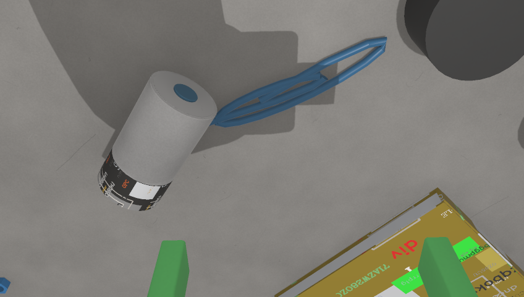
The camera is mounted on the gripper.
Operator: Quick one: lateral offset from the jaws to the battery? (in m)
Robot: left by 0.056 metres
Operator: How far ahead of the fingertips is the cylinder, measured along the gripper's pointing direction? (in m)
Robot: 0.086 metres
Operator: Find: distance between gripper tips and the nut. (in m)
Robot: 0.247 metres
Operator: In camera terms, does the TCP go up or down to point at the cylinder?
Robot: up
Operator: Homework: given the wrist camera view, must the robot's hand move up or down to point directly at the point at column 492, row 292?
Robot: down
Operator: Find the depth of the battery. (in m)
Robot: 0.192 metres
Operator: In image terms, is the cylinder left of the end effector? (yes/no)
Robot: no
